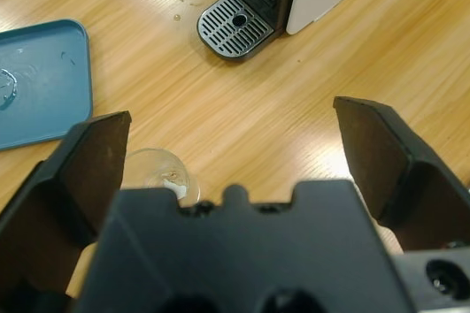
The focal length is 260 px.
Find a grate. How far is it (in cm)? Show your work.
Pixel: (230, 27)
Endpoints: (212, 49), (250, 8)
Span in the image = sqrt((250 - 212)**2 + (49 - 8)**2) = 56 px
Physical span ~ 7.5 cm
Depth = focal length * physical span / span in the image = 260 * 7.5 / 56 = 34.8 cm
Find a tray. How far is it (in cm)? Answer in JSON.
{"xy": [18, 85], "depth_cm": 34.9}
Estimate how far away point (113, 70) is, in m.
0.352
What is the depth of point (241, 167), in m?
0.311
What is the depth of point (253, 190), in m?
0.304
